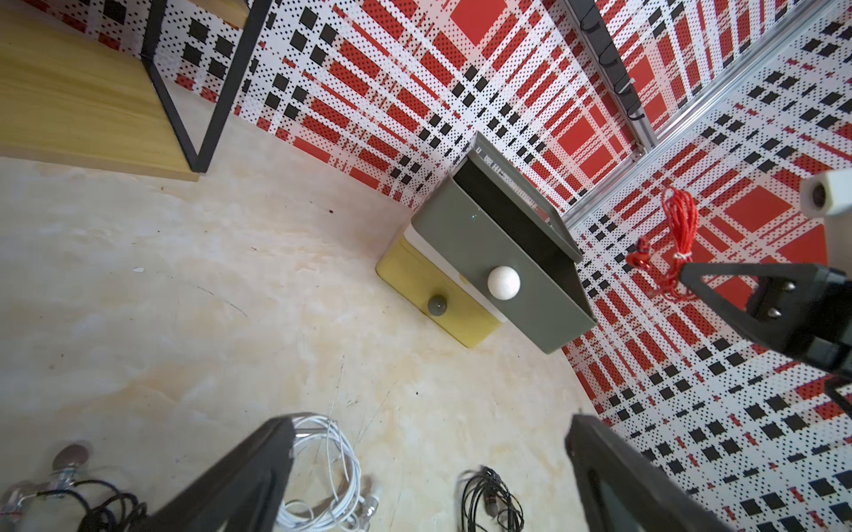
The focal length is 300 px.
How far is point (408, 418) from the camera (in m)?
0.33
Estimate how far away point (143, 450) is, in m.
0.19
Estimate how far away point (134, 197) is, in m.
0.28
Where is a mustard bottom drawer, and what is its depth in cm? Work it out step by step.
Pixel: (406, 270)
Endpoints: (386, 252), (485, 338)
Size in pixels = √((485 − 386)² + (338 − 252)²) = 131 px
Physical size ≈ 19.6 cm
Distance from the camera = focal length × physical size ÷ size in pixels = 300 × 19.6 ÷ 131 = 44.9 cm
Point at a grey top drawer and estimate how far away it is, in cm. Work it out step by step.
Pixel: (463, 233)
Endpoints: (428, 199), (572, 339)
Size in pixels = √((572 − 428)² + (339 − 199)²) = 201 px
Physical size ≈ 18.8 cm
Distance from the camera = focal length × physical size ÷ size in pixels = 300 × 18.8 ÷ 201 = 28.1 cm
